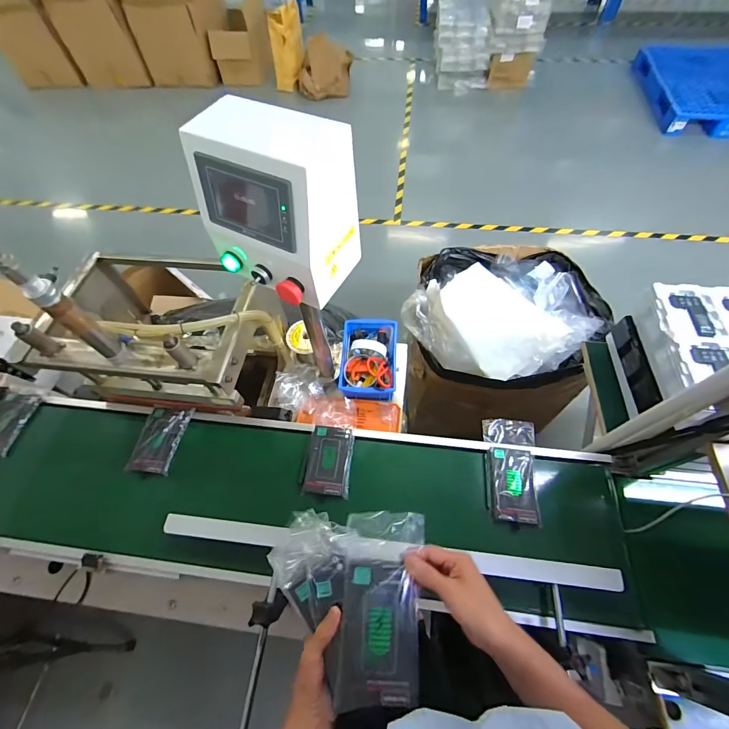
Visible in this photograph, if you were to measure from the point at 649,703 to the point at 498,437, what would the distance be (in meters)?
0.48

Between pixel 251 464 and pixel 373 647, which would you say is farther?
pixel 251 464

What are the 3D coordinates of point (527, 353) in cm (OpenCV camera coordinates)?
(46.3, -3.2, 101.8)

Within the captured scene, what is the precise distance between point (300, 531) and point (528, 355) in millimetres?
801

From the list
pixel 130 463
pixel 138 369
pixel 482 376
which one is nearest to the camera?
pixel 138 369

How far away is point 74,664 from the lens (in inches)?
44.12

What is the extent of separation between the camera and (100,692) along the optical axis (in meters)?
1.14

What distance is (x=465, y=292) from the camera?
109.7 cm

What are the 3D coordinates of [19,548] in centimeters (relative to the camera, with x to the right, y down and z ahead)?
(-63.0, 33.6, 67.0)

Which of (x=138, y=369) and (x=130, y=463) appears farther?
(x=130, y=463)

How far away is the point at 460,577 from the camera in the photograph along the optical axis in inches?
16.13

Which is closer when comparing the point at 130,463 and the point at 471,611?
the point at 471,611

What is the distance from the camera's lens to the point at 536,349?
3.324ft

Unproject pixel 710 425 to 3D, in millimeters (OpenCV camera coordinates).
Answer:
(535, 94, 553)

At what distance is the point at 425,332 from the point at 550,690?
85.1cm

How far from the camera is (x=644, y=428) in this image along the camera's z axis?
67.4cm

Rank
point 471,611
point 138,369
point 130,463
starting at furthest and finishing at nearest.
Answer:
point 130,463, point 138,369, point 471,611

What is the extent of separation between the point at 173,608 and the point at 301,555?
1.290ft

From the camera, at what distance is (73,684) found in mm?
1110

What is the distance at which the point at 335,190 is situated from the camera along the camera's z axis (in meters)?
0.44

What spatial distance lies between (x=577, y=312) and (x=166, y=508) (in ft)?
4.12

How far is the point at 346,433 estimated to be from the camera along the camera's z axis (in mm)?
743

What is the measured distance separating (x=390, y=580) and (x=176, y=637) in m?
1.26
